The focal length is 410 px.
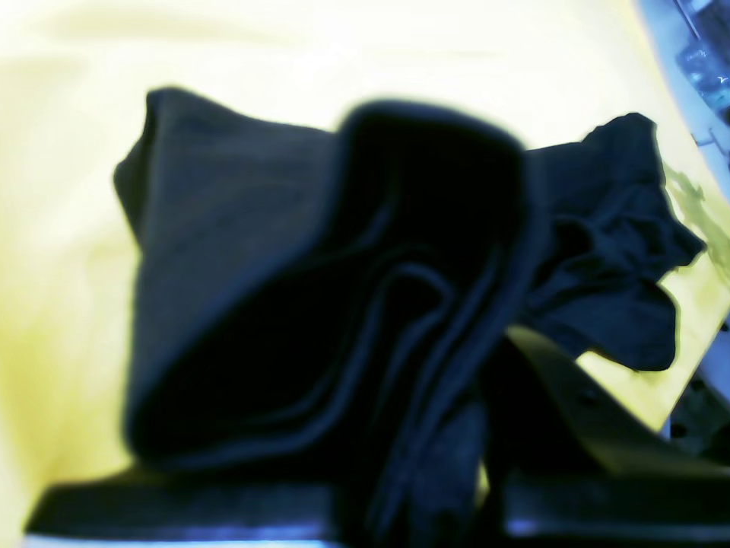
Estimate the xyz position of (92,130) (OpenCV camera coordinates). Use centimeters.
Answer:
(-12.0, -6.4, 20.1)

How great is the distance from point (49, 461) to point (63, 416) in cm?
1.5

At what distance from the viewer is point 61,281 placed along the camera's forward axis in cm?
17.7

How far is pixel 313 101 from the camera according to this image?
0.858 ft

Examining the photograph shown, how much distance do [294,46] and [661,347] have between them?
14.35 inches

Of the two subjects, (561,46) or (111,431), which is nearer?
(111,431)

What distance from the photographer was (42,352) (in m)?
0.167

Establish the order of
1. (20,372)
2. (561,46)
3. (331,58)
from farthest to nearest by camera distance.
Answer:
(561,46) → (331,58) → (20,372)

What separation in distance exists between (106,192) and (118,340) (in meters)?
0.065

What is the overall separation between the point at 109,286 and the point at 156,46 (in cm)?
13.0

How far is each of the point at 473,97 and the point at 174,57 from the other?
220 millimetres

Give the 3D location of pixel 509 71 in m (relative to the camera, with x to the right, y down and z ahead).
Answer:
(0.136, -0.190, 0.376)

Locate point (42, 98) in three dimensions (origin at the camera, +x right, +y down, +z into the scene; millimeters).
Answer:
(-138, -76, 197)

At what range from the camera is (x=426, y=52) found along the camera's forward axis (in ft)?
1.076

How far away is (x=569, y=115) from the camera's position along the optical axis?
0.400 m

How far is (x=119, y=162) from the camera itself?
0.660 feet

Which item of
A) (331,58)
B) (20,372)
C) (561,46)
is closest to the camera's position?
(20,372)

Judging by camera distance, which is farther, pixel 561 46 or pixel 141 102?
pixel 561 46

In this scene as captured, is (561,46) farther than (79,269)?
Yes

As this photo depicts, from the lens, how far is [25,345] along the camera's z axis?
0.166 meters

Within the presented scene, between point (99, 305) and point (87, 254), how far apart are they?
22 millimetres

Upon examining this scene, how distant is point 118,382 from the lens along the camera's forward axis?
0.568ft

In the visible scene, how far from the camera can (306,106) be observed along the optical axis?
0.258 m
